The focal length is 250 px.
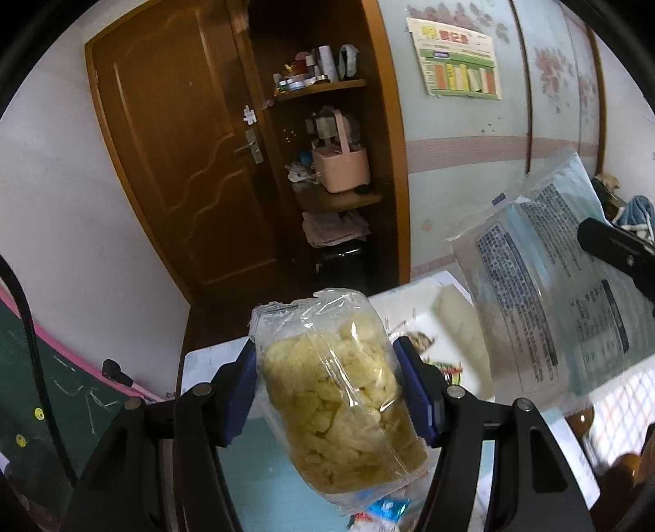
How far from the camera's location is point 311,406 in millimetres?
87

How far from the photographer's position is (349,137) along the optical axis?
0.820 metres

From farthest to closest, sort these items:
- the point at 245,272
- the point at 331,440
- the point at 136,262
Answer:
the point at 245,272
the point at 136,262
the point at 331,440

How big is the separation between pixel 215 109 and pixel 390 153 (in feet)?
3.052

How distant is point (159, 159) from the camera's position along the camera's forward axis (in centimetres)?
104.3

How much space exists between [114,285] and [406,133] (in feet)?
4.460

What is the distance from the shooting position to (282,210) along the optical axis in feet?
4.679

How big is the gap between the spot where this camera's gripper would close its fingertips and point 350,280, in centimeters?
113.6

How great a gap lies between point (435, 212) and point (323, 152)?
0.505 meters

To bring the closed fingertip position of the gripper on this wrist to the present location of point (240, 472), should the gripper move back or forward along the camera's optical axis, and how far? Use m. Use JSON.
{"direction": "forward", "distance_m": 0.175}

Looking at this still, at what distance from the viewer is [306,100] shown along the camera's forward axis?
3.410 feet

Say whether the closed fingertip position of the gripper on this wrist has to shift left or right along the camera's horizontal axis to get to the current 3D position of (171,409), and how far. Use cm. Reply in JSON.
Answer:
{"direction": "left", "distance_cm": 5.3}

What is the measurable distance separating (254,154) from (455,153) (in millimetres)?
974

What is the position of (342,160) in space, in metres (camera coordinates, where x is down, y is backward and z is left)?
(-0.427, -0.851, -0.060)

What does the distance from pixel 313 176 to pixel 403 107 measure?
0.571m

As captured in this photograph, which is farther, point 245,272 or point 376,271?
point 245,272

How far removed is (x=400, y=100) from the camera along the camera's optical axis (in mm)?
612

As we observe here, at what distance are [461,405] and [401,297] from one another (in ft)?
1.267

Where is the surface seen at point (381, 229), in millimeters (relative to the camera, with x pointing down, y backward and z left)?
(-201, -1033, -235)

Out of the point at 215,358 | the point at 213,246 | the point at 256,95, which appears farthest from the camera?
the point at 213,246

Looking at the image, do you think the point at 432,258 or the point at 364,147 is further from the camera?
the point at 432,258

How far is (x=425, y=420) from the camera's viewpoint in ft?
0.223

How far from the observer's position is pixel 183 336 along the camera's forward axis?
1.407 metres

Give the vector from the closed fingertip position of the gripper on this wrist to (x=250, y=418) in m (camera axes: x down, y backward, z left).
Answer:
(0.217, -0.256, 0.134)

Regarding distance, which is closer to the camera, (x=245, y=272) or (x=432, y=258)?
(x=432, y=258)

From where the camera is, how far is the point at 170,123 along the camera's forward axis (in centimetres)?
94.7

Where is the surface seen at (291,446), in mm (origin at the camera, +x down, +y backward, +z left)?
(71, -88, 14)
